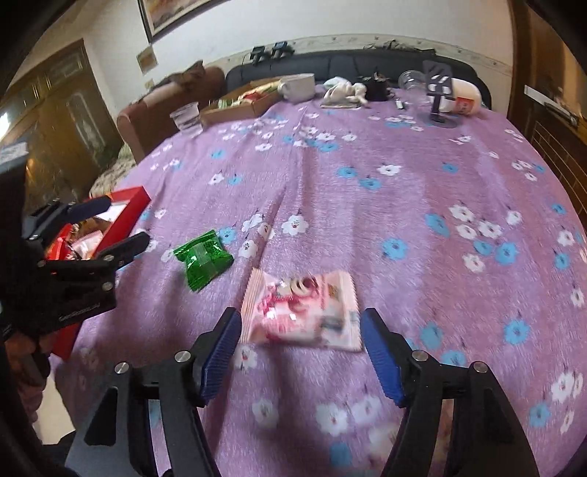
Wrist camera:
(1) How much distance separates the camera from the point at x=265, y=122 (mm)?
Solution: roughly 377 mm
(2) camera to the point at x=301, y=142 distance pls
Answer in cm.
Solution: roughly 29.2 cm
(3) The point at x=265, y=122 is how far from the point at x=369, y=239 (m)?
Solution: roughly 0.334 m
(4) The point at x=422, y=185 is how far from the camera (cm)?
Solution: roughly 20.5 cm
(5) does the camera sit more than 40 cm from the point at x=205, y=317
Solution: no
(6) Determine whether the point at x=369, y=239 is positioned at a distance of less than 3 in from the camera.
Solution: no
